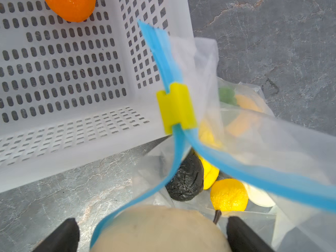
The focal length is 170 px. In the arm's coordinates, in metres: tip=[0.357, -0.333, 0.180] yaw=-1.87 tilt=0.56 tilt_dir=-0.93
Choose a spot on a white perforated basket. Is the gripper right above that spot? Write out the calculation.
White perforated basket: pixel (6, 152)
Where the gripper would land: (147, 230)
Error right in the image: about -0.099 m
Error up in the image: about 0.031 m
Image right, in the arm's axes = (cos(yaw), sin(yaw)) = (cos(-1.87), sin(-1.87)) = (-0.295, -0.956)
Image up, in the arm's axes = (-sin(yaw), cos(yaw)) = (0.956, -0.295)
Move = error right * image right + error up * image up = -0.099 * (-0.295, -0.956) + 0.031 * (0.956, -0.295) = (0.059, 0.085) m
Goal = tip + move = (0.357, -0.333) + (0.059, 0.085) = (0.416, -0.248) m
Length of the move = sqrt(0.059^2 + 0.085^2) = 0.103 m
Lined up (within 0.02 m)? 0.103 >= 0.02, so no
